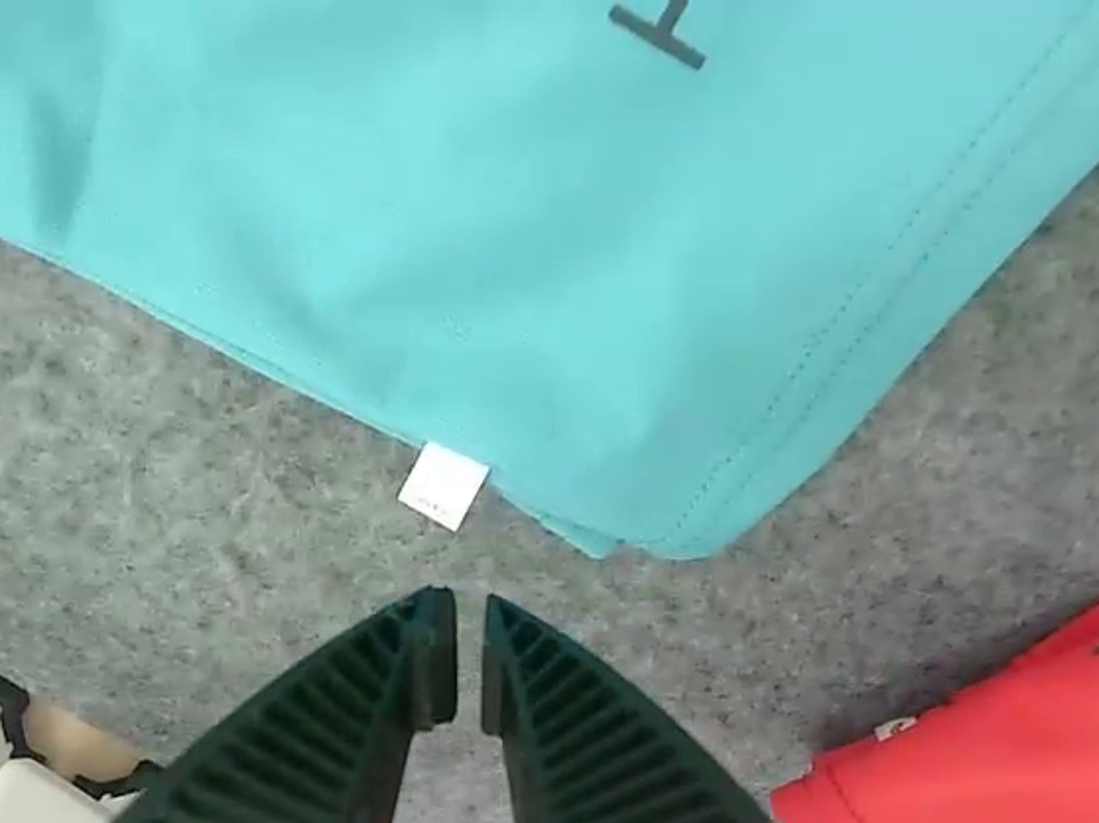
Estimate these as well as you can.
Input: How broad is the small white tag at pixel (442, 485)?
Output: ~16 millimetres
Input: Estimate the distance between the camera and the small white tag at pixel (442, 485).
Output: ~202 millimetres
